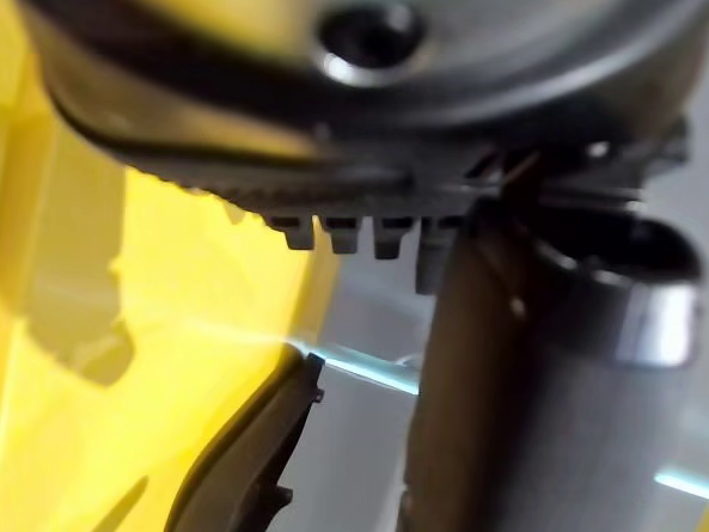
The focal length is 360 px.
- I need the actual distance from the point at <183, 199> to the point at <633, 393>, not the on-screen one.
(1) 8 cm (2) 33 cm (3) 16 cm
- 3
- I need the actual distance from the point at <103, 305> to the point at <411, 487>, not the on-screen one.
(1) 12 cm (2) 4 cm (3) 7 cm (4) 21 cm
- 1
- I need the actual distance from the point at <606, 63> to the point at <169, 201>, not the on-screen one.
(1) 15 cm (2) 26 cm
- 1
- Would you say the point at <665, 37> lies more than 2.6 cm from where the camera is?
(1) Yes (2) No
- 1
- What's the depth of the point at <606, 63> in this frame?
(1) 4 cm (2) 29 cm (3) 15 cm (4) 8 cm
- 1
